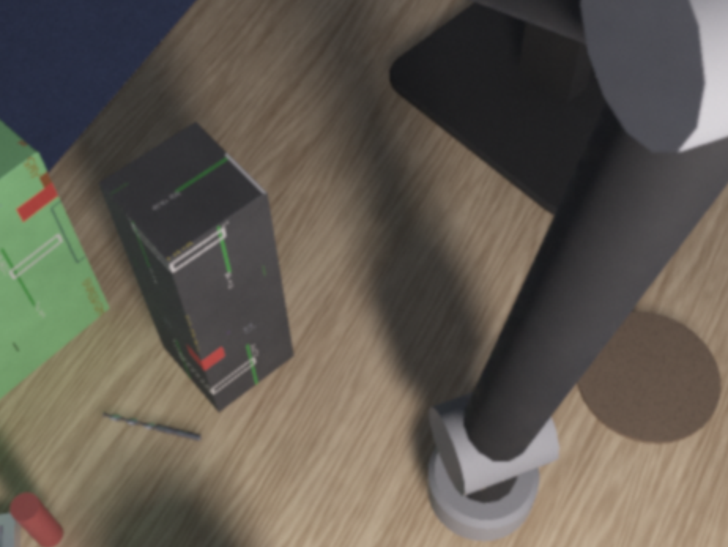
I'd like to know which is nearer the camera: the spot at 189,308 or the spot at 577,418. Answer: spot at 189,308
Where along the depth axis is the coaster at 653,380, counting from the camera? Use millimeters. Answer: 749
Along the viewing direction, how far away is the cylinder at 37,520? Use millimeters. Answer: 658
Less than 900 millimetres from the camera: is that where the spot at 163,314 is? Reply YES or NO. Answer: YES
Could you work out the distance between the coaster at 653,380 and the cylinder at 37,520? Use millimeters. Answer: 429
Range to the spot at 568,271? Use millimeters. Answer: 364
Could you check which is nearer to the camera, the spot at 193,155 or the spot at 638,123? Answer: spot at 638,123
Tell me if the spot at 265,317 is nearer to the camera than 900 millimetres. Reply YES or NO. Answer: YES
